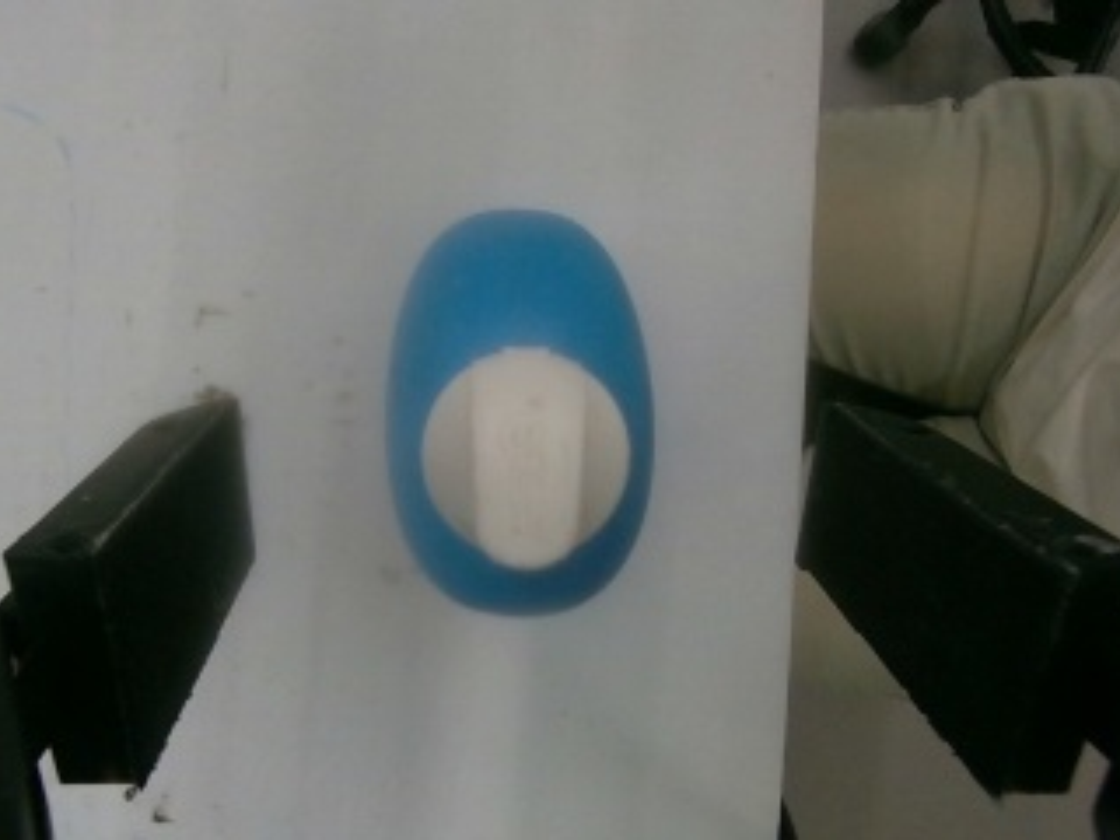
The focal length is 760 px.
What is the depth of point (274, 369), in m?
0.311
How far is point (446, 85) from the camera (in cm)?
30.4
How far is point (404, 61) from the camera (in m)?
0.304
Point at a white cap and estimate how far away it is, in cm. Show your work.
Pixel: (526, 446)
Edges: (443, 392), (608, 516)
Apparent size = sqrt((608 - 443)**2 + (516 - 392)**2) = 206 px
Physical size ~ 3.2 cm
Distance = focal length * physical size / apparent size = 760 * 3.2 / 206 = 11.8 cm
